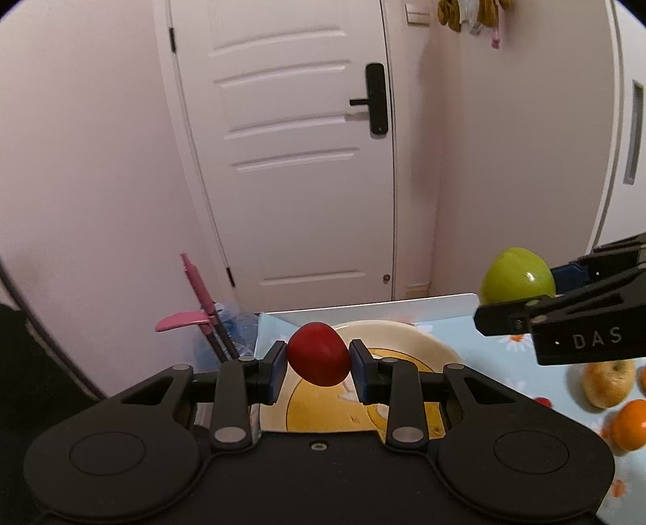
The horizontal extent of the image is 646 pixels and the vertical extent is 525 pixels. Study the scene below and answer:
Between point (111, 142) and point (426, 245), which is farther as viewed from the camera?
point (426, 245)

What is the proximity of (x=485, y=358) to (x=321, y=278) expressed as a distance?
111.7 centimetres

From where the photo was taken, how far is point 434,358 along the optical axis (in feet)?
0.95

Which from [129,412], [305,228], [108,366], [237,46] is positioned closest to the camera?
[129,412]

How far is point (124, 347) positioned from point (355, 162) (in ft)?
3.24

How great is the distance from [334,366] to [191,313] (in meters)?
0.41

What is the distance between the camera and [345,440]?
0.197 feet

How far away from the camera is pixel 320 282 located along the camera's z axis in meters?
1.41

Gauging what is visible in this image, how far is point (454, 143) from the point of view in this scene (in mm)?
893

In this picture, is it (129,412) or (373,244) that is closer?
(129,412)

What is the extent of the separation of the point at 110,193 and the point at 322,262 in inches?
36.24

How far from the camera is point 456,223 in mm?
1016

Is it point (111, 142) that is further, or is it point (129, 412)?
point (111, 142)

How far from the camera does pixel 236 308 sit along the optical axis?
88.2 cm

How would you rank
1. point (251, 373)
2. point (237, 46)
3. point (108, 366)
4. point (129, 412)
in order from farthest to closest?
point (237, 46) → point (108, 366) → point (251, 373) → point (129, 412)

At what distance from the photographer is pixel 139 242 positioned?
2.533 ft

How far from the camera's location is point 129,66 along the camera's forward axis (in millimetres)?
617

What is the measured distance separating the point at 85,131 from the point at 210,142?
56.2cm

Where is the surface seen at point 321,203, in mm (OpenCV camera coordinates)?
(11, -302, 1174)

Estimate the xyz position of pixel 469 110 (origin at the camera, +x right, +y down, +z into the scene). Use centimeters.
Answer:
(45.7, -51.4, 72.5)

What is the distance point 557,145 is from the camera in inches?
15.90

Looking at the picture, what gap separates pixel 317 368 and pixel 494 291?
0.358 feet

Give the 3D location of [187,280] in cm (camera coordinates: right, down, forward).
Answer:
(-50.0, 0.5, 106.7)
